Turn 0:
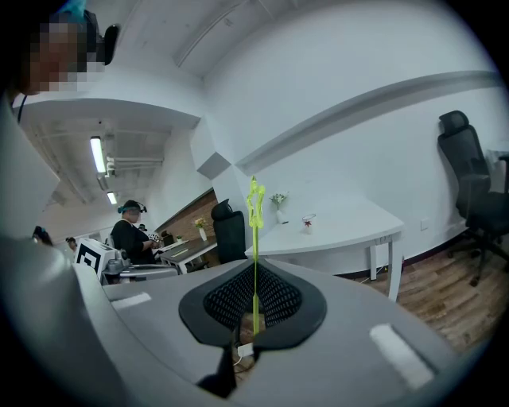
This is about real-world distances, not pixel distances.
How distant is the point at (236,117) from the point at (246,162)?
50.1 centimetres.
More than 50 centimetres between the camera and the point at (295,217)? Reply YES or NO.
YES.
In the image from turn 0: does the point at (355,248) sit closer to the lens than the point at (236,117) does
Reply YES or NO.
YES.
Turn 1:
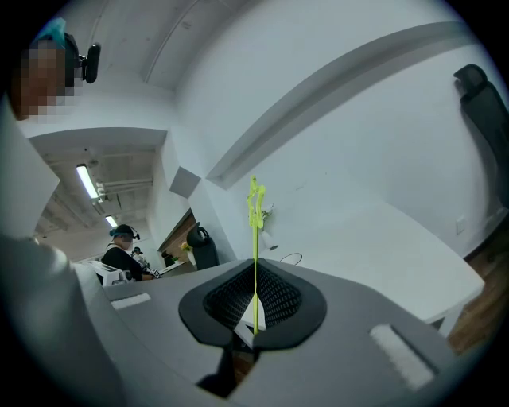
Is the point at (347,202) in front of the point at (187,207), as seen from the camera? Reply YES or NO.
YES.
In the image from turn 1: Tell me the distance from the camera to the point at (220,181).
107.8 centimetres.
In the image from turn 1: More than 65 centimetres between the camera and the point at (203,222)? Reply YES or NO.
YES.
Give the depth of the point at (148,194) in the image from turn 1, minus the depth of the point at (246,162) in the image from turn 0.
181.7 centimetres.
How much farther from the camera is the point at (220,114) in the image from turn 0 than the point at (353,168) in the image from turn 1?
71.1 centimetres.
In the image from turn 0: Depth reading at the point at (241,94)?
102.5 centimetres.
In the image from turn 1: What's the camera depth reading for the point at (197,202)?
107.0 centimetres.
